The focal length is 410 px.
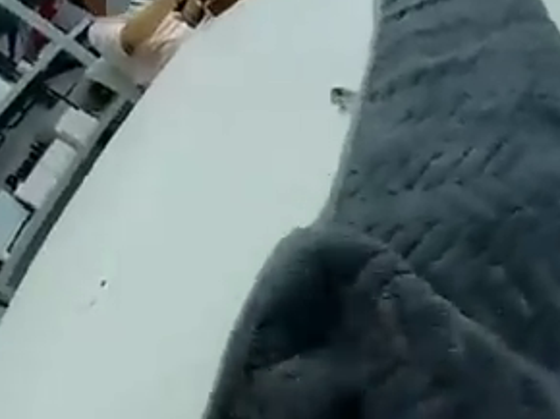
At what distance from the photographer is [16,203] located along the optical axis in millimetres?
2026

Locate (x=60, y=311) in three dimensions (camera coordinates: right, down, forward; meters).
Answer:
(-0.302, 0.135, 0.493)

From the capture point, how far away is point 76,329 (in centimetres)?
41.4

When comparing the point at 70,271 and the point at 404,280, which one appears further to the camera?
the point at 70,271

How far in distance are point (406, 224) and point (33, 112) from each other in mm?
3123

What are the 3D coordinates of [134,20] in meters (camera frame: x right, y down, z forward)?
(-0.524, -0.788, 1.446)

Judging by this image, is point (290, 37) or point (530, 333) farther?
point (290, 37)

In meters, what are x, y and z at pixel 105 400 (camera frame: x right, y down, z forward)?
(-0.138, 0.153, 0.280)

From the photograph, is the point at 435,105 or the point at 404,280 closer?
the point at 404,280

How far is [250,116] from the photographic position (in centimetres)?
46.4

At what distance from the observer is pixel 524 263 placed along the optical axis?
5.76 inches

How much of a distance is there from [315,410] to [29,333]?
581 mm

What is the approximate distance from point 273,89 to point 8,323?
72.0 centimetres

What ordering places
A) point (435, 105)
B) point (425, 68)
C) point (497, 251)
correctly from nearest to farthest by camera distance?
point (497, 251), point (435, 105), point (425, 68)

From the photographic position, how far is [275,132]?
391mm

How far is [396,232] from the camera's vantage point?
0.202 metres

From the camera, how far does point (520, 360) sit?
12.2cm

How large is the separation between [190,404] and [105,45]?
1.662m

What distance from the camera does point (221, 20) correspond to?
3.967 ft

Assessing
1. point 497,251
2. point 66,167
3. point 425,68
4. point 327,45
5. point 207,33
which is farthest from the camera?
point 66,167

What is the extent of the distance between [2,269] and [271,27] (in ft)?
6.177

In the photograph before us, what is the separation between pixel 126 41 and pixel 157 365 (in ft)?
5.027

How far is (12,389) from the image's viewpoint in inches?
17.55
